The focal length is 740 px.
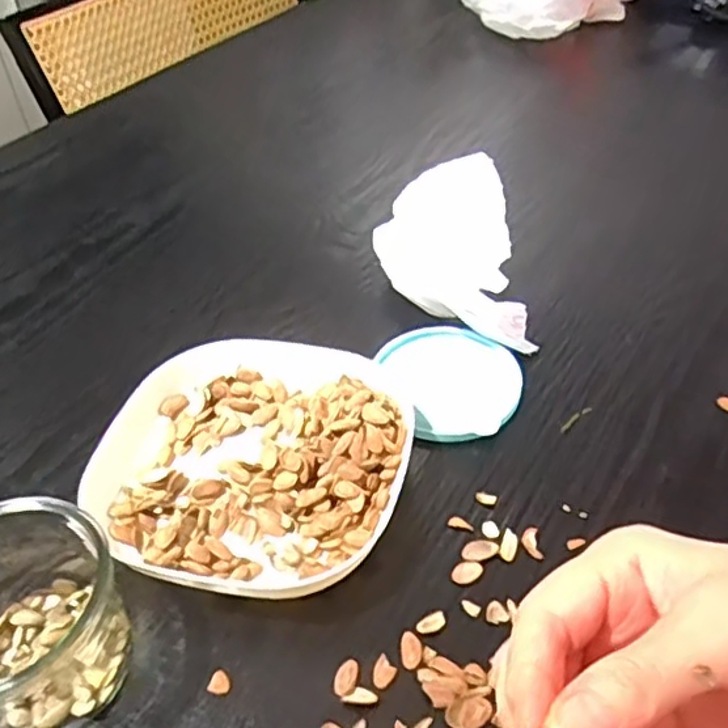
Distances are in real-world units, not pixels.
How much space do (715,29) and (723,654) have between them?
0.758m

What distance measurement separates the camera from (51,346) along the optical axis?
45.1 centimetres

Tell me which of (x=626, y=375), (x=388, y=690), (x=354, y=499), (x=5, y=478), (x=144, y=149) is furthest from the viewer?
(x=144, y=149)

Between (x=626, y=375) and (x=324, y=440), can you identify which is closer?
(x=324, y=440)

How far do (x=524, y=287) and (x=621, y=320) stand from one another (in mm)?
61

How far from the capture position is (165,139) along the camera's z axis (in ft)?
2.168

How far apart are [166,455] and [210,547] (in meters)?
0.067

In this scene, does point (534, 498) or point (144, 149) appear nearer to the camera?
point (534, 498)

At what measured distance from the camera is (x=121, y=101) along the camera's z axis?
2.374 feet

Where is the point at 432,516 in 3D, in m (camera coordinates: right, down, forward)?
(0.032, 0.071, 0.346)

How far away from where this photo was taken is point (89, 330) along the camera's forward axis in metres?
0.462

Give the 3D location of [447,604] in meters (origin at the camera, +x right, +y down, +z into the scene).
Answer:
(0.036, 0.103, 0.315)

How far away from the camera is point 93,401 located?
1.364 ft

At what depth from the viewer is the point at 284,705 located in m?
0.287

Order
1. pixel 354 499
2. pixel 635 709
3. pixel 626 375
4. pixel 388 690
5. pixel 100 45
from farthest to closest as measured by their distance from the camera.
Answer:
1. pixel 100 45
2. pixel 626 375
3. pixel 354 499
4. pixel 388 690
5. pixel 635 709

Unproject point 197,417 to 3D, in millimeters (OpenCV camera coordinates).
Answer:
(-88, 28, 391)

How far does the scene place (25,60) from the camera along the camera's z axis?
0.806m

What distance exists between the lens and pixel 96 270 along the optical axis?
1.664ft

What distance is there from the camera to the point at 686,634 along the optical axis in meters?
0.203

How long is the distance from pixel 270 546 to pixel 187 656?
58 millimetres

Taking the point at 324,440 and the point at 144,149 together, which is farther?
the point at 144,149

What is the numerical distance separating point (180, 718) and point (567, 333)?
0.951ft

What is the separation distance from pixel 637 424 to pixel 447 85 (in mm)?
499
